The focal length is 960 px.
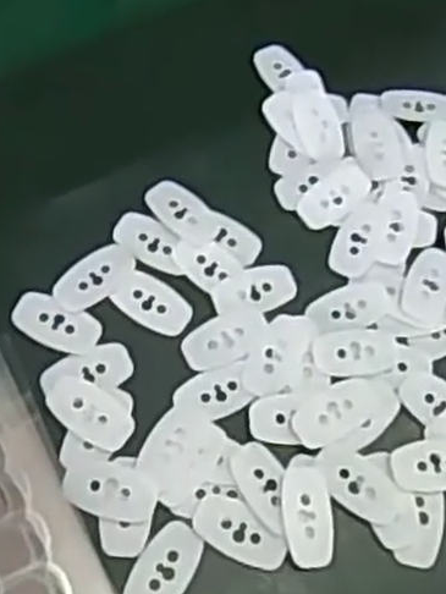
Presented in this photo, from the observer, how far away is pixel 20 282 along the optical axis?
33.9cm

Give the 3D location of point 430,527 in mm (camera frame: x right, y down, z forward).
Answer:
(67, 74, 322)

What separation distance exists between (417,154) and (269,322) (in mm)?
94

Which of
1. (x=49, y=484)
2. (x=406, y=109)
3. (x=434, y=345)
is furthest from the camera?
(x=406, y=109)

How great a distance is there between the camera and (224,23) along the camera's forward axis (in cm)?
40.3

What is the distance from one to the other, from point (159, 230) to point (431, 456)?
0.123 m

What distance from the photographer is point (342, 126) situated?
37.8cm

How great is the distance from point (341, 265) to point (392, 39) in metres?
0.112

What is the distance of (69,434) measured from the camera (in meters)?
0.321

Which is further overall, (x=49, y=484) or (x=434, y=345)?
(x=434, y=345)

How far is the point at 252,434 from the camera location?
32.8cm

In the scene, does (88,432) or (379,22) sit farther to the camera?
(379,22)

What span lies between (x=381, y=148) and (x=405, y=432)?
112 mm

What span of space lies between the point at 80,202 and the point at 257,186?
68 mm

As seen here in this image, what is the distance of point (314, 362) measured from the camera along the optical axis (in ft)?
1.115

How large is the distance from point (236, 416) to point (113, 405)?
0.137 ft

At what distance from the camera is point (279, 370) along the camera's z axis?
33.7 centimetres

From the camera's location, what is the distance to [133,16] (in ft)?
1.329

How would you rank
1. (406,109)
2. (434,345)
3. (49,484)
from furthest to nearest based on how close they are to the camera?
(406,109) > (434,345) > (49,484)

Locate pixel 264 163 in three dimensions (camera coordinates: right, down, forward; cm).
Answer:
(1.6, -5.2, 37.2)

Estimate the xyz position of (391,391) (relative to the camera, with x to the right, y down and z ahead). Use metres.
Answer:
(0.058, 0.032, 0.339)

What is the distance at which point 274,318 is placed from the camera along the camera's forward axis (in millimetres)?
344
